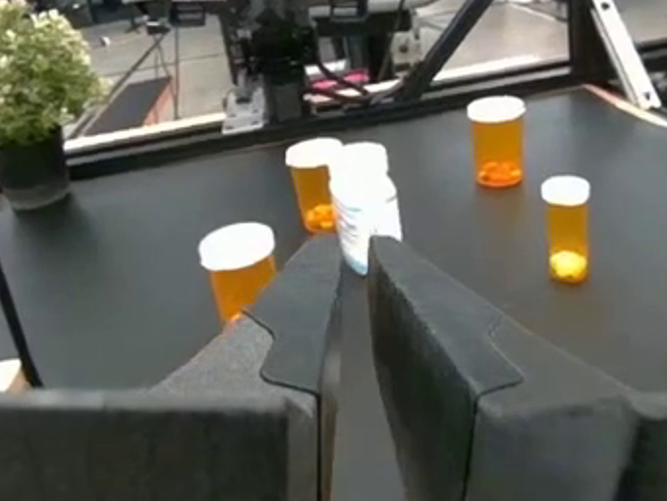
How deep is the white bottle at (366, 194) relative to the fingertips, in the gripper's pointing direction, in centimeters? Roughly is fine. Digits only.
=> 30
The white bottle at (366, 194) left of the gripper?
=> no
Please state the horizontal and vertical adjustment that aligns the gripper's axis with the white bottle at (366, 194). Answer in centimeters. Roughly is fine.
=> 4 to the right; 11 down
